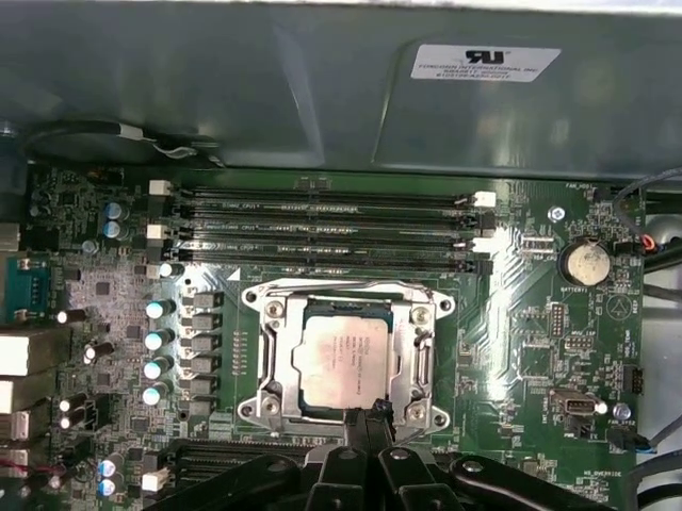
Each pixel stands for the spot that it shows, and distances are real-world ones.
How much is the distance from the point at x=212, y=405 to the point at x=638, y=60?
It's about 20.6 centimetres.
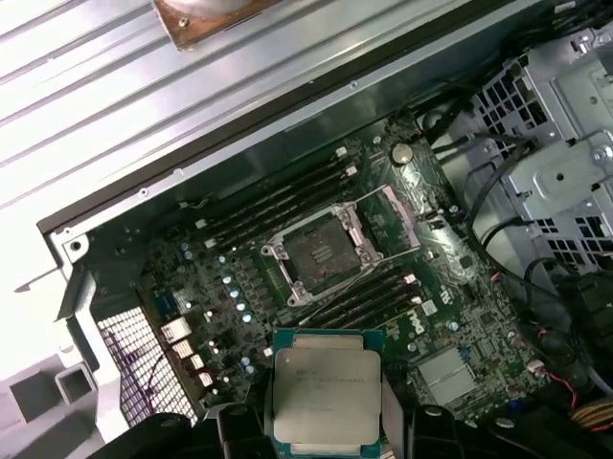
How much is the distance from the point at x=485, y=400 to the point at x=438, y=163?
It's about 23.6 centimetres.
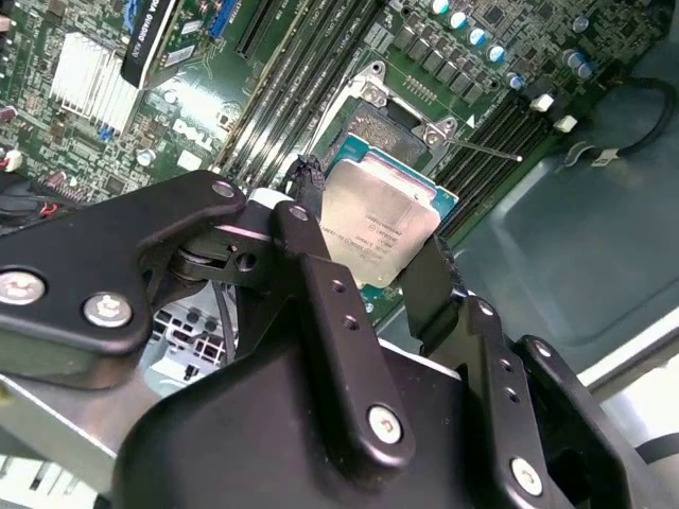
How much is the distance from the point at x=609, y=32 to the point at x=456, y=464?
It's about 25.9 centimetres.
